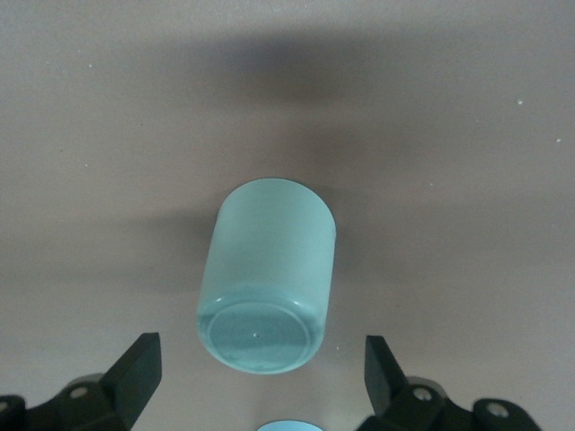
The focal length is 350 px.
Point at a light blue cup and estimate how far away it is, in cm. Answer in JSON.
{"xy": [264, 296], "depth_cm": 13.6}
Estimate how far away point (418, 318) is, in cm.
25.2
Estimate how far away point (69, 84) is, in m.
0.18
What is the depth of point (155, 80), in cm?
17.8
